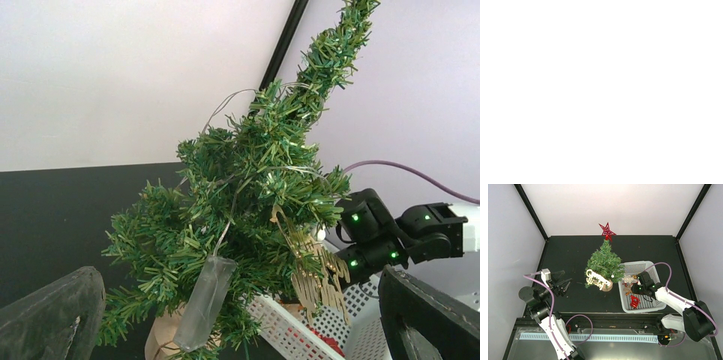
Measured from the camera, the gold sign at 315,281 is 21.8 cm away.
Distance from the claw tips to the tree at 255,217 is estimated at 16.0 cm.
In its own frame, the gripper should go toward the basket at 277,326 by 5.1 cm to the right and 31.2 cm down.
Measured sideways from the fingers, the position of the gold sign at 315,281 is 5.3 cm to the right.
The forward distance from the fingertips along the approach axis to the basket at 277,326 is 22.9 cm.
